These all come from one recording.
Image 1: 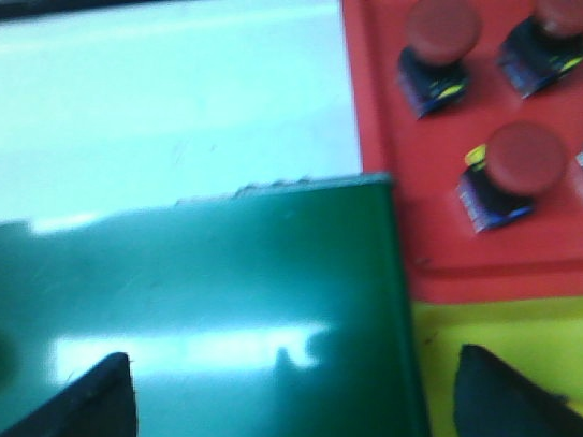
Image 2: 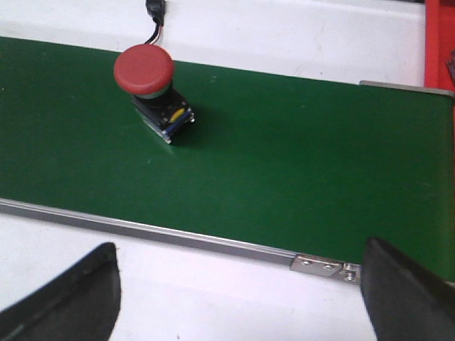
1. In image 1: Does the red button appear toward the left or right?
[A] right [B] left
[A] right
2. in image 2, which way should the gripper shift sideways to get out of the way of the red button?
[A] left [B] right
[B] right
